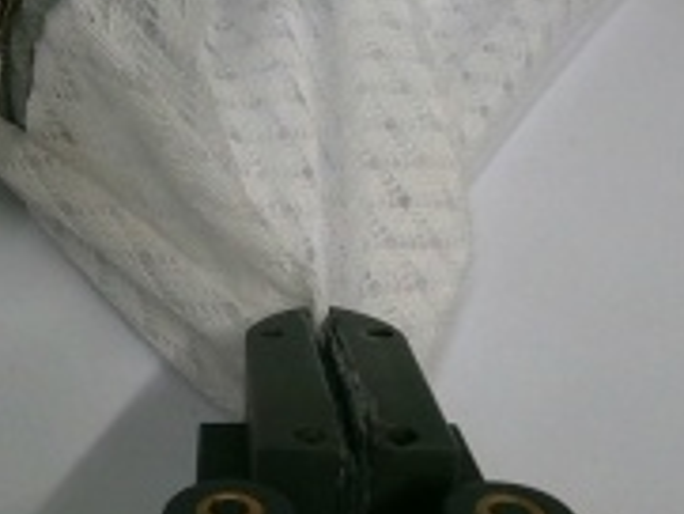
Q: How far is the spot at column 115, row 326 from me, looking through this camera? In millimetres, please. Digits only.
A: 101
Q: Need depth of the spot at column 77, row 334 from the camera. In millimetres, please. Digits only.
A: 106
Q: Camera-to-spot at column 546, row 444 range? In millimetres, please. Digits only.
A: 126
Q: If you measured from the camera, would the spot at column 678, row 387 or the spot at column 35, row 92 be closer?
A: spot at column 35, row 92
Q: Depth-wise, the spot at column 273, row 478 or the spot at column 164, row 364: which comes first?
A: spot at column 273, row 478
